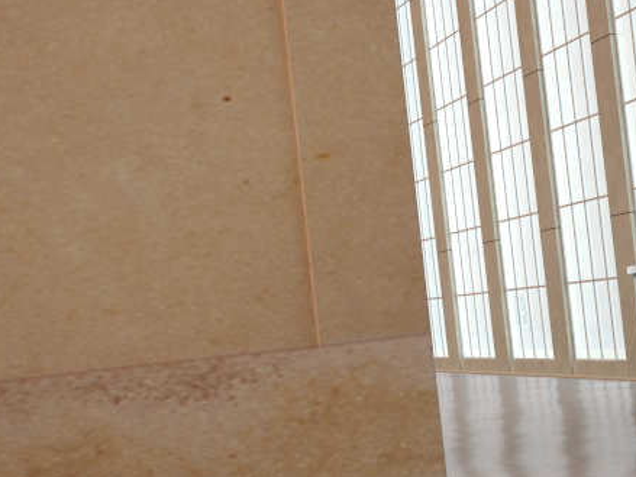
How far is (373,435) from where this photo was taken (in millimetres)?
5951

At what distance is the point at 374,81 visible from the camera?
240 inches

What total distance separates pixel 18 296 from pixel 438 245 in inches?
1184

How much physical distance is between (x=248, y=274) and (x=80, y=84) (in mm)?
1149

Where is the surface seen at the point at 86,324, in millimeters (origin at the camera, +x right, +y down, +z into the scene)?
(-1035, 382, 5675)

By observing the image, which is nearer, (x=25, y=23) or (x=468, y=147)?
(x=25, y=23)

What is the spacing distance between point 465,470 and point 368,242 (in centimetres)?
650

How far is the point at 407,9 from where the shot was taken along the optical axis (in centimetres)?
3648

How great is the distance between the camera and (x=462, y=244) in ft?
112

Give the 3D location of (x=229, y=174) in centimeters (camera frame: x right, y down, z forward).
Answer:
(-41, -29, 591)

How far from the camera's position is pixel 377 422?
596cm

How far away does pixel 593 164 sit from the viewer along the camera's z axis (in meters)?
26.8

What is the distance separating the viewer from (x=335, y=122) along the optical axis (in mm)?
6034

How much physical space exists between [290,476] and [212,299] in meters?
0.88

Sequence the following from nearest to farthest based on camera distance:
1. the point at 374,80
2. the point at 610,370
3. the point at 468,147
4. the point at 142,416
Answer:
the point at 142,416 < the point at 374,80 < the point at 610,370 < the point at 468,147

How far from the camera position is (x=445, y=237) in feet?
114

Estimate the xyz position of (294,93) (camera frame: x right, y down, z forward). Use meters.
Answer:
(-0.11, -0.67, 5.99)

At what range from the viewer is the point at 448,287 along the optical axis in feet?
114

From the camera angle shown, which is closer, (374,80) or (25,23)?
(25,23)

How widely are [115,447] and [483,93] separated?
1064 inches

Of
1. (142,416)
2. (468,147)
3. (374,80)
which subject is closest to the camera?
(142,416)

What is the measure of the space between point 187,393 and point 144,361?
24 cm
